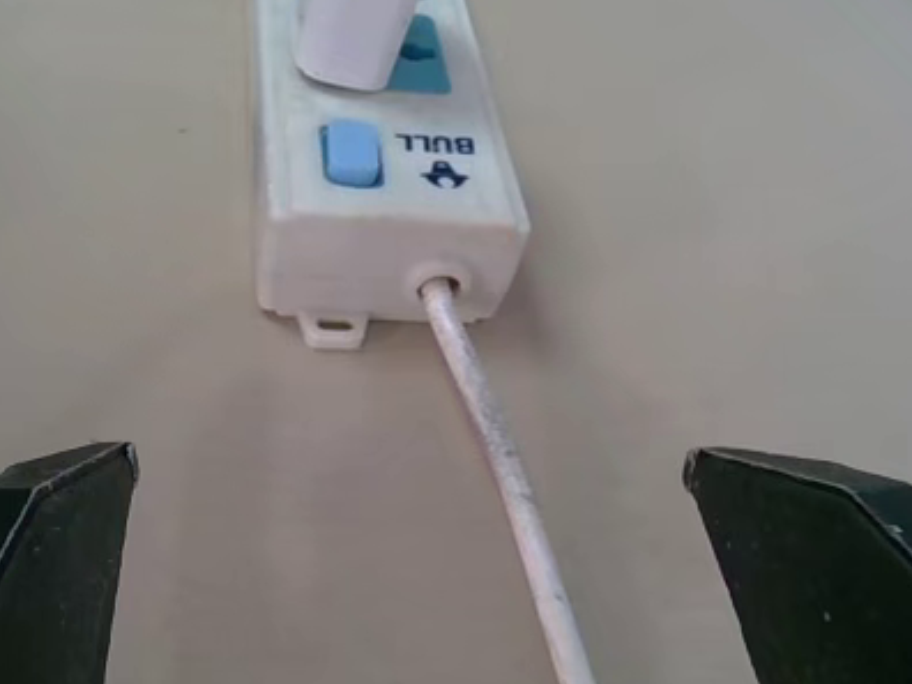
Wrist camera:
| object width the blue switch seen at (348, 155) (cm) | 1.2 |
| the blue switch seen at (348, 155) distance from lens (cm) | 19.0 |
